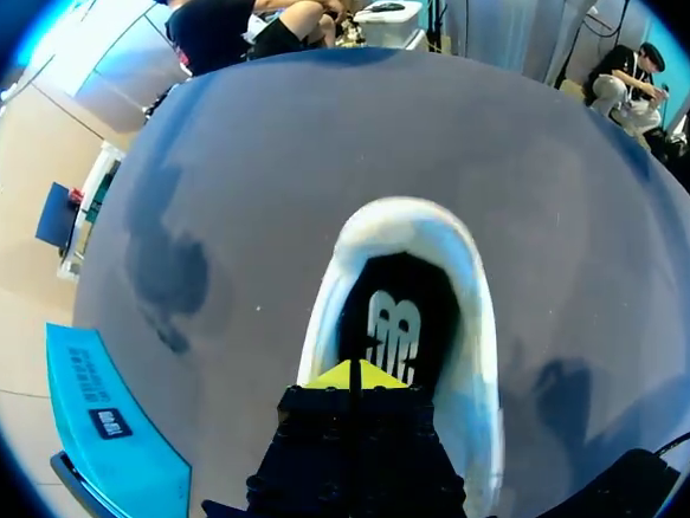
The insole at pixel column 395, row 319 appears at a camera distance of 127 mm.
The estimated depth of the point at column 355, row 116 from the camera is 247 mm.
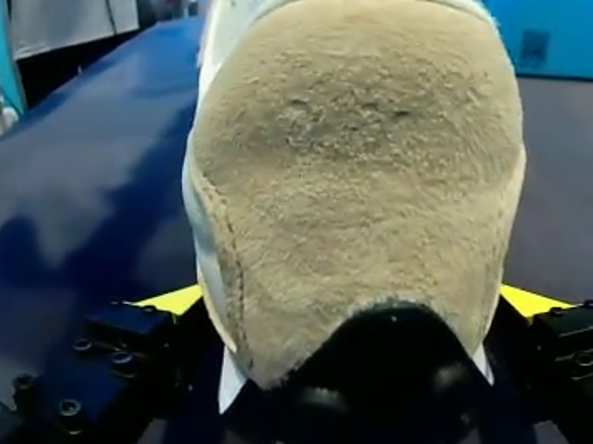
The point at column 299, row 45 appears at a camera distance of 46 mm.
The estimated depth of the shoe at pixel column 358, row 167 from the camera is 50 mm.
